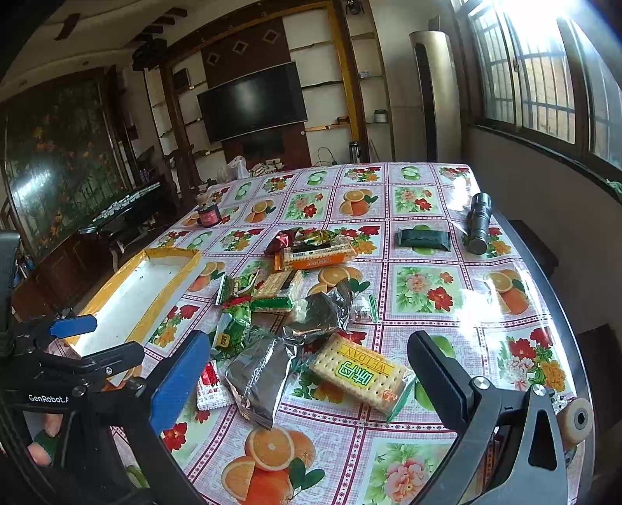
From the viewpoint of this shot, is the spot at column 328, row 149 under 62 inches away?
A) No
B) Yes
A
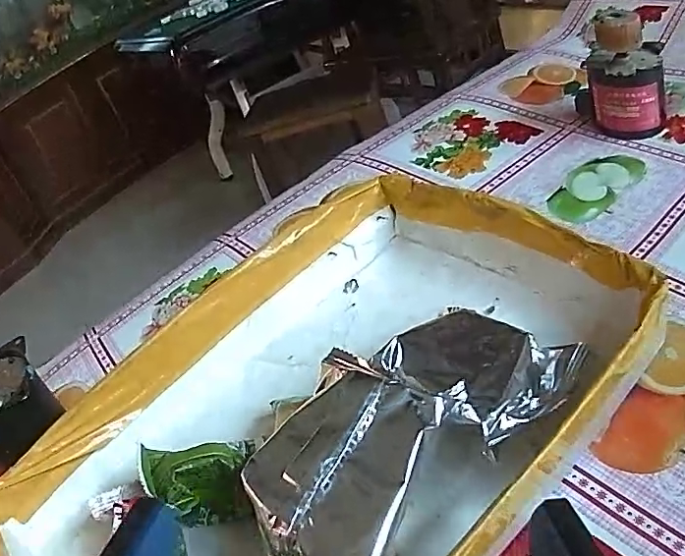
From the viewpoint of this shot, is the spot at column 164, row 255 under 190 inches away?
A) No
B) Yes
B
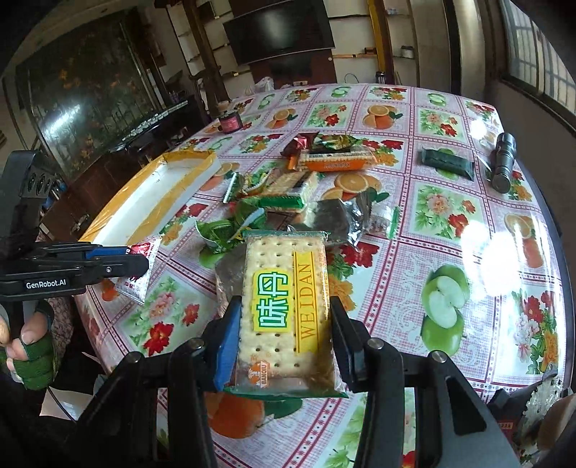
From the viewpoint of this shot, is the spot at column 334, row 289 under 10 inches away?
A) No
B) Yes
B
